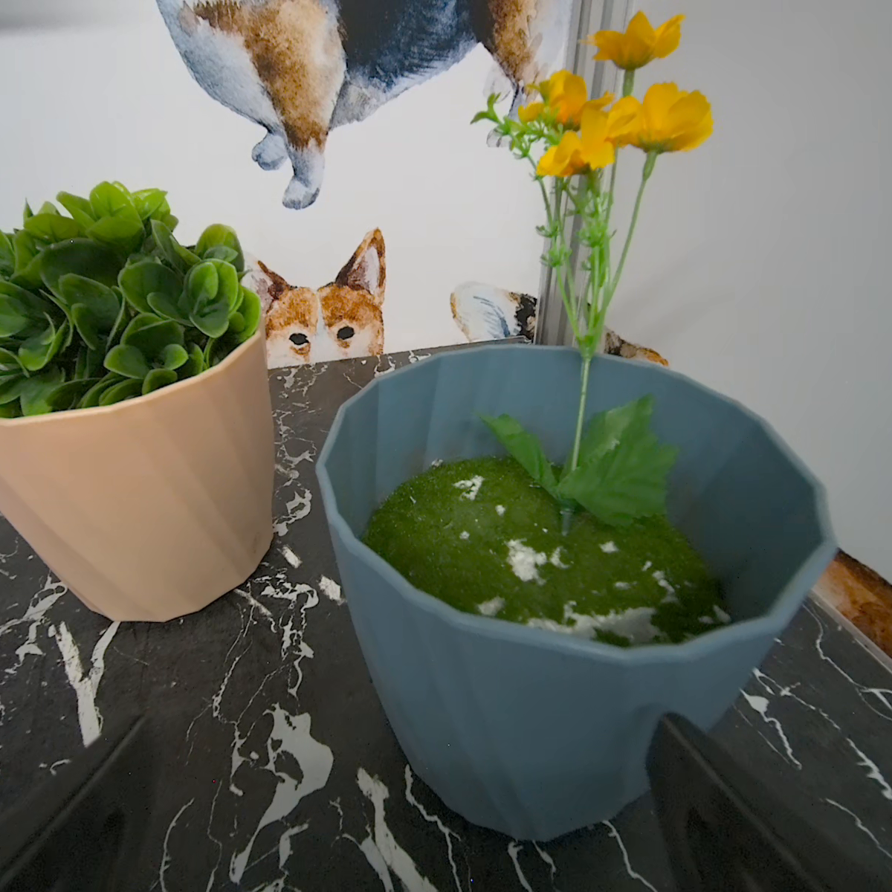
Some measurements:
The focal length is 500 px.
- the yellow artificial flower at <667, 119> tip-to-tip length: 0.034 m
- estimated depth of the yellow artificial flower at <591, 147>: 0.163 m
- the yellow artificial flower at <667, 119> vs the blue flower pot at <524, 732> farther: the yellow artificial flower
